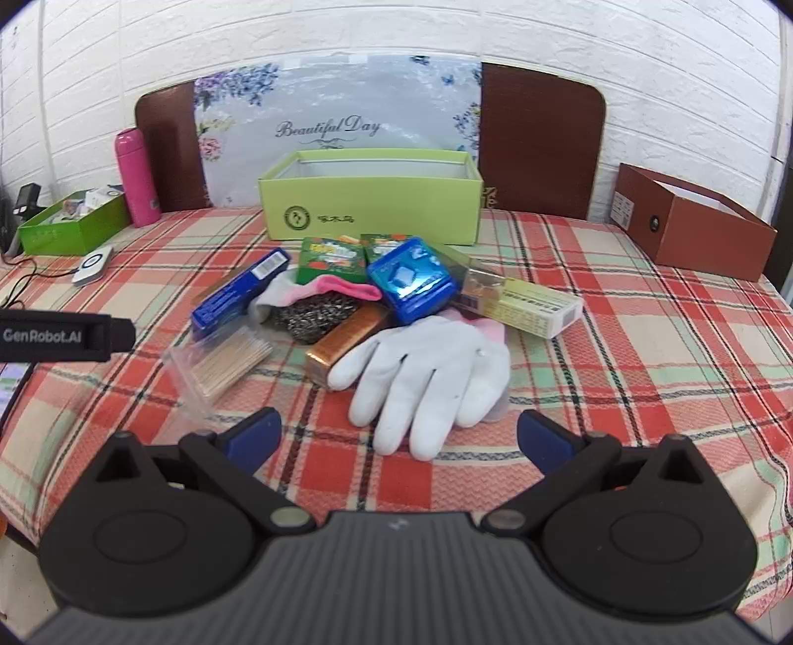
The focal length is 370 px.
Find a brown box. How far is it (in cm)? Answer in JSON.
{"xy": [684, 225], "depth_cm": 39.4}
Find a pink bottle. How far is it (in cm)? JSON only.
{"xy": [130, 149], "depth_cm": 48.6}
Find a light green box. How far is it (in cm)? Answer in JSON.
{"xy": [353, 191], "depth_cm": 42.6}
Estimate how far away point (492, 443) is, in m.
0.239
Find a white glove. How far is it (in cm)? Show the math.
Pixel: (436, 372)
Edge pixels: (385, 330), (462, 426)
Apparent span = sqrt((462 - 385)^2 + (426 - 330)^2) = 123 px
Real span: about 8.8 cm
Distance = focal length * real span / apparent span = 370 * 8.8 / 123 = 26.5 cm
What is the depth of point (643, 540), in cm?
4.2
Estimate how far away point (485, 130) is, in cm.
51.1
